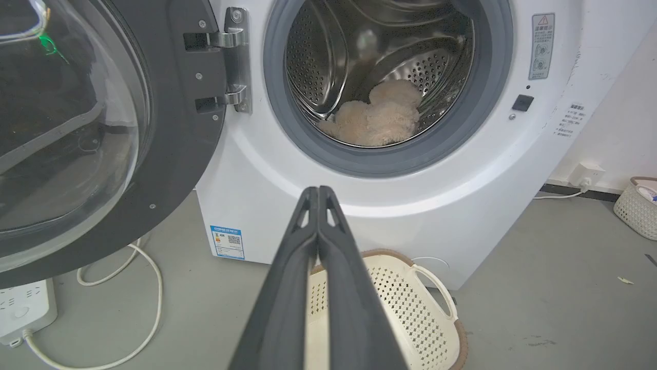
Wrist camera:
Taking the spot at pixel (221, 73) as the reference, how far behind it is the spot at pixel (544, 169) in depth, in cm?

~6.7cm

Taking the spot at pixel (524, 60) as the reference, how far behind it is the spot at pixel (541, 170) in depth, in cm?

~6.7cm

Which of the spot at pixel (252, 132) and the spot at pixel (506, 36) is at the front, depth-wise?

the spot at pixel (506, 36)

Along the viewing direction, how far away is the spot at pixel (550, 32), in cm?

~29.3cm

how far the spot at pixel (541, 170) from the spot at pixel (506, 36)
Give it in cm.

~21.8cm

